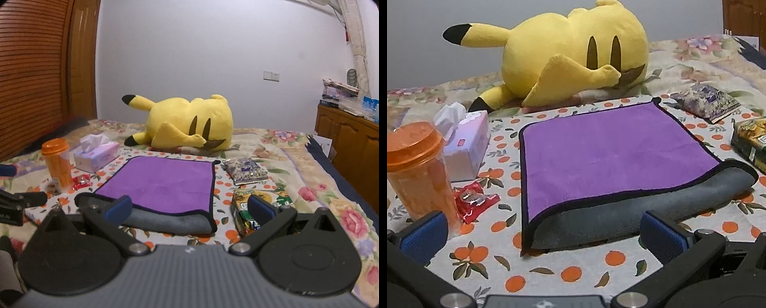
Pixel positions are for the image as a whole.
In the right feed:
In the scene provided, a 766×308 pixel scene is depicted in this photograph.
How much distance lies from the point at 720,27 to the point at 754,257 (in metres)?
2.200

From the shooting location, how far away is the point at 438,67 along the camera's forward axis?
1646mm

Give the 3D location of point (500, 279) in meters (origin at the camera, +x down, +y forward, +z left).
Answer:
(0.130, 0.283, 0.076)

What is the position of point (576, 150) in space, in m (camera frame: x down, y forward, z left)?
(-0.006, 0.489, 0.001)

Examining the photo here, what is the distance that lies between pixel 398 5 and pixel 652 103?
1640 millimetres

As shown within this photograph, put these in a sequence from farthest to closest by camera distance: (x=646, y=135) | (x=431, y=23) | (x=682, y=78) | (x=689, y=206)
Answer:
(x=431, y=23)
(x=682, y=78)
(x=646, y=135)
(x=689, y=206)

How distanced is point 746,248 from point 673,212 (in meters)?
0.250

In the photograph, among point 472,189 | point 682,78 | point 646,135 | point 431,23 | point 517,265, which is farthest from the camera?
point 431,23

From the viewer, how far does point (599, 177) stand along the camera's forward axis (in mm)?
418

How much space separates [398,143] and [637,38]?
617mm

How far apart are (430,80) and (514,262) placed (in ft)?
5.623

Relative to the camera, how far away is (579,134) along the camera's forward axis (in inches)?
21.23

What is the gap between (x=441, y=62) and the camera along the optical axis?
1635 millimetres

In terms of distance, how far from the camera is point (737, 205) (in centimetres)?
33.2

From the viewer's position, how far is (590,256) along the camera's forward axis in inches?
12.01

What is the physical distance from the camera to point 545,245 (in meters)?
0.308

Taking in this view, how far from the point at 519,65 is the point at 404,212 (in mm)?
439

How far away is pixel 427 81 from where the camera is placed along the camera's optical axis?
167.4 centimetres

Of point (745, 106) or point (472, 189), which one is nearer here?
point (472, 189)

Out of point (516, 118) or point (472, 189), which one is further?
point (516, 118)

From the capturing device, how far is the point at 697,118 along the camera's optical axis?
562 mm

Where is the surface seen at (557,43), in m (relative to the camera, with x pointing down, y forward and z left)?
(-0.264, 0.678, 0.041)
